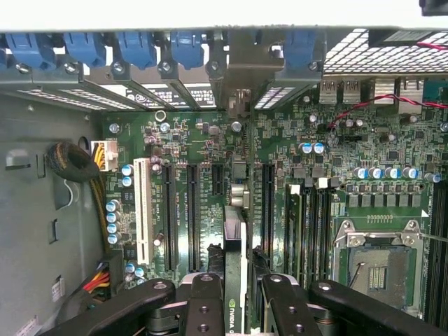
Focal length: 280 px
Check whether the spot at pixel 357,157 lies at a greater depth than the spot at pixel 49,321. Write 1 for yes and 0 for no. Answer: 1
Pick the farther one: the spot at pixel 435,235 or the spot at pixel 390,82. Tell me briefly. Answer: The spot at pixel 435,235 lies farther out.
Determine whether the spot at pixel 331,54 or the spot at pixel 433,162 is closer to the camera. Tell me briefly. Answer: It looks like the spot at pixel 331,54 is nearer.
